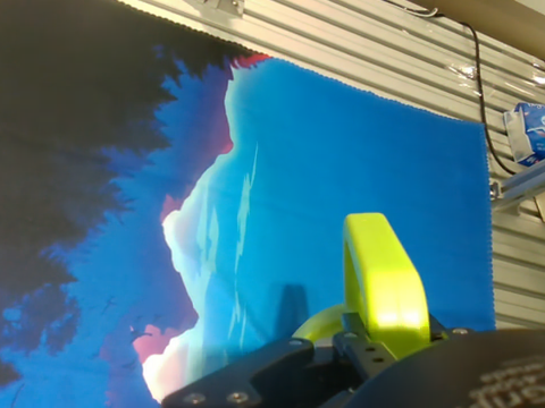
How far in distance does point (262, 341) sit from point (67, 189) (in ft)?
0.863

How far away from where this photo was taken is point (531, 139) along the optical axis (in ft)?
2.668

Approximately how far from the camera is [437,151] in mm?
776

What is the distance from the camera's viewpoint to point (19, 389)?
1.542ft

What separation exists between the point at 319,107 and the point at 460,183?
248 mm

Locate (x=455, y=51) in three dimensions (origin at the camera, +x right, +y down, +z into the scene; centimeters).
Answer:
(32.1, -26.7, 88.6)

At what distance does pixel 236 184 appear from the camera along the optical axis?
627 mm

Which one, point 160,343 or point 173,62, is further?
point 173,62

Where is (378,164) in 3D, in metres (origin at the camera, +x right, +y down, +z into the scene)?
(0.151, -0.056, 0.723)

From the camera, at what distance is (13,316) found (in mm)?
489

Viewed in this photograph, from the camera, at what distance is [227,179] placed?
625 millimetres

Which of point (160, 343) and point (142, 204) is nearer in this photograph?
point (160, 343)

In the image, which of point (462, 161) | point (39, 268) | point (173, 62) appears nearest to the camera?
point (39, 268)

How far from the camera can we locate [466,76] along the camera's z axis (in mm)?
872

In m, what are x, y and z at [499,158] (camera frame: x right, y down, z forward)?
(0.369, -0.075, 0.822)

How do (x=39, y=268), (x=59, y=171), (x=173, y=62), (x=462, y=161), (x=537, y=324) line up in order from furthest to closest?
(x=462, y=161)
(x=537, y=324)
(x=173, y=62)
(x=59, y=171)
(x=39, y=268)

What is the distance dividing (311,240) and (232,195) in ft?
0.373

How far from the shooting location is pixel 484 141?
82.3 centimetres

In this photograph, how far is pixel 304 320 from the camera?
594 millimetres

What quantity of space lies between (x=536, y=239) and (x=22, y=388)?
28.08 inches

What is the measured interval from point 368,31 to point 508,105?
0.938 ft

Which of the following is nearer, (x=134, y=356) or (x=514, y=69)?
(x=134, y=356)

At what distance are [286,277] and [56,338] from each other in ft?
0.817
